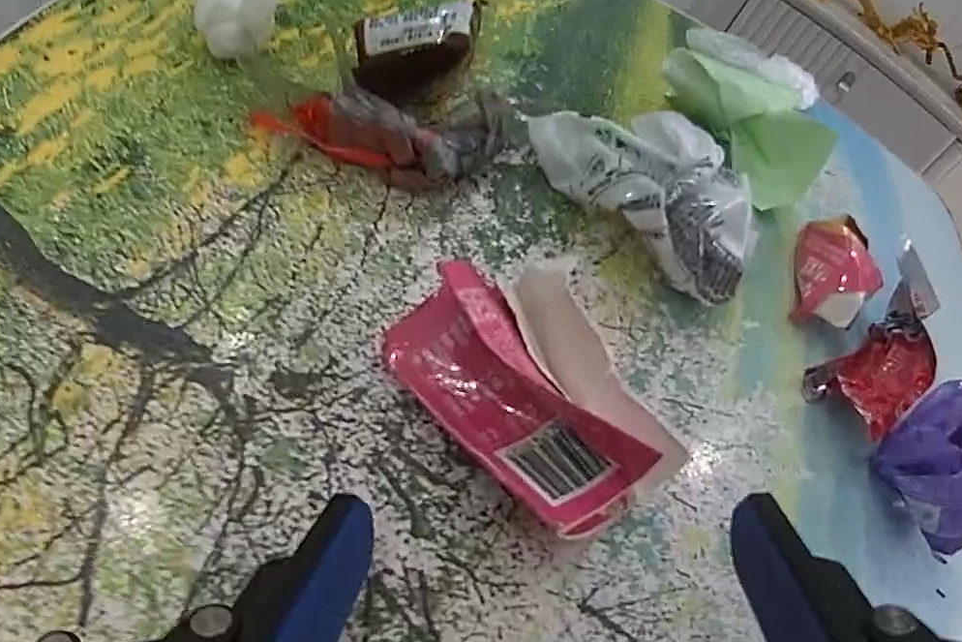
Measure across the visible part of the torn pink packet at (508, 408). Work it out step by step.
Physical size ≈ 2.6 cm
Edges: (467, 450), (545, 372)
Size in the image = √((545 − 467)² + (450 − 372)²) = 110 px
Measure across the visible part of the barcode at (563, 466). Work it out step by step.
Physical size ≈ 1.9 cm
Edges: (529, 435), (587, 488)
Size in the image = √((587 − 529)² + (488 − 435)²) = 79 px
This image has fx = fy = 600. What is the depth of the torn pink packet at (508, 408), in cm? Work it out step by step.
Distance = focal length × physical size ÷ size in the image = 600 × 2.6 ÷ 110 = 14.2 cm
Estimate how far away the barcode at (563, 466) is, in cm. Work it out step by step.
Distance = focal length × physical size ÷ size in the image = 600 × 1.9 ÷ 79 = 14.4 cm
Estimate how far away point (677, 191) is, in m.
0.182
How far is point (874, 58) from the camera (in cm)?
99.4
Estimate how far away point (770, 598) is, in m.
0.091
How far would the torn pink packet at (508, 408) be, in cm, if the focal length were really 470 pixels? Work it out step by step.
Distance = focal length × physical size ÷ size in the image = 470 × 2.6 ÷ 110 = 11.1 cm
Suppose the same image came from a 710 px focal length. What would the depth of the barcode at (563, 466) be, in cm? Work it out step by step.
Distance = focal length × physical size ÷ size in the image = 710 × 1.9 ÷ 79 = 17.1 cm
